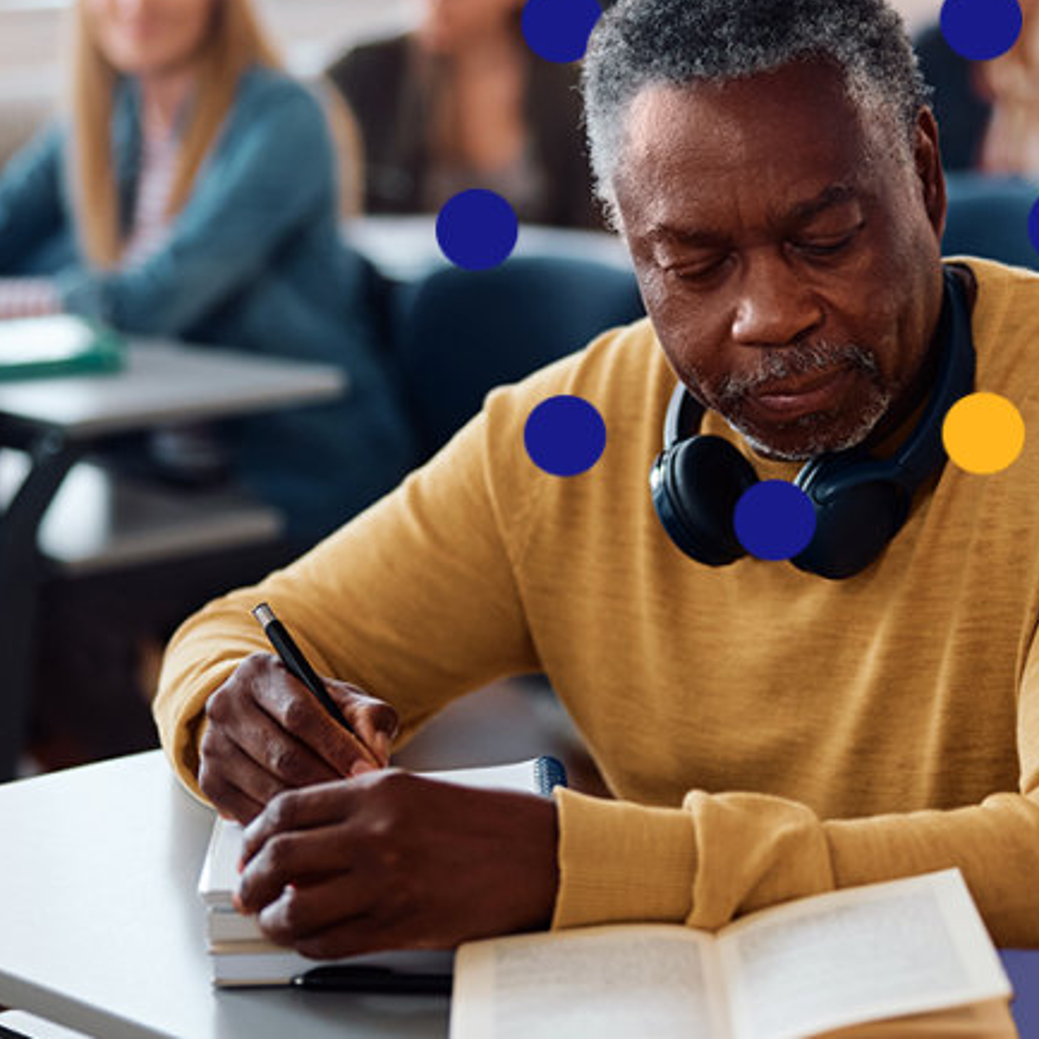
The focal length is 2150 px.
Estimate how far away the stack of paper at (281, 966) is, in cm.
104.5
